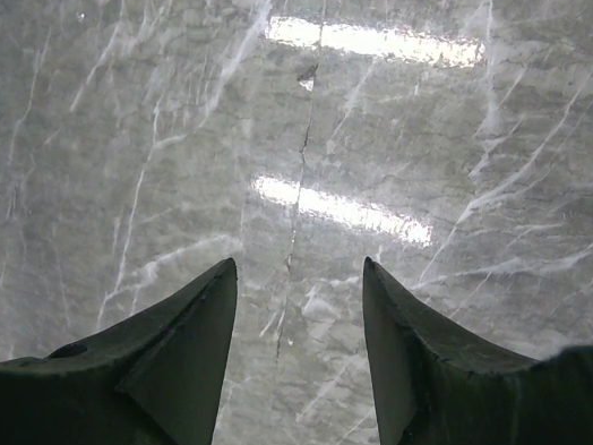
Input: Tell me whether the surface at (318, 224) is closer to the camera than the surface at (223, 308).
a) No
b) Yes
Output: a) No
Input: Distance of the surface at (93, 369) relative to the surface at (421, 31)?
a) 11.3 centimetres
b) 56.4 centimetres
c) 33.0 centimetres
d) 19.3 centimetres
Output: d) 19.3 centimetres
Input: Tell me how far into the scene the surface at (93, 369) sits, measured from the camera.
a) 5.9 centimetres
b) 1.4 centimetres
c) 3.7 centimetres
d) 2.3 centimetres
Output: a) 5.9 centimetres
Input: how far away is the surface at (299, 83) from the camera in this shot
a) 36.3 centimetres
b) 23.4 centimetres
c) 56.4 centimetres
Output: b) 23.4 centimetres
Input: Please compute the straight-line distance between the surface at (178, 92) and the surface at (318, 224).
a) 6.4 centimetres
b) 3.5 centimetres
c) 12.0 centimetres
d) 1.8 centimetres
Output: c) 12.0 centimetres
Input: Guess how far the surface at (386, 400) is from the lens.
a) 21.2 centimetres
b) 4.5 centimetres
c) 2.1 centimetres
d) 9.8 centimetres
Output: d) 9.8 centimetres
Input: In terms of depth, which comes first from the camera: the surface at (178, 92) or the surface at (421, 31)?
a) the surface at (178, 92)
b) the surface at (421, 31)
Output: b) the surface at (421, 31)
